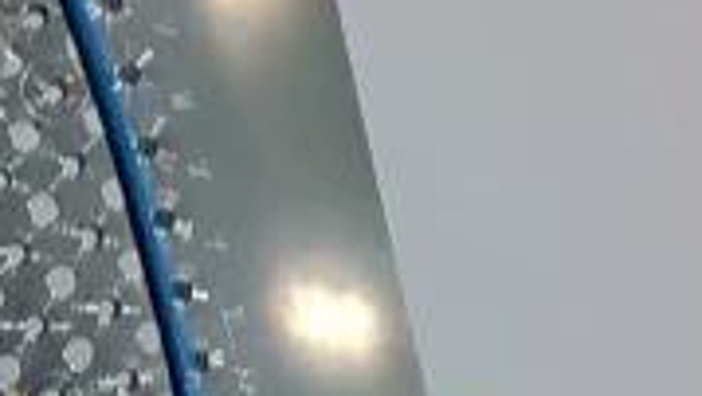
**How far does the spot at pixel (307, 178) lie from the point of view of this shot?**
0.327 meters, roughly.

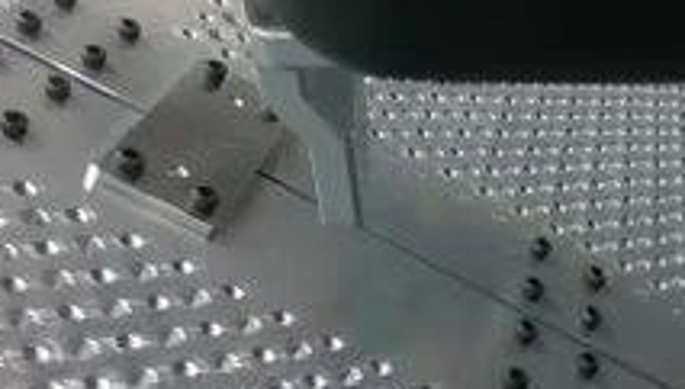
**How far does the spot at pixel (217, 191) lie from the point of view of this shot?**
0.385 meters, roughly.

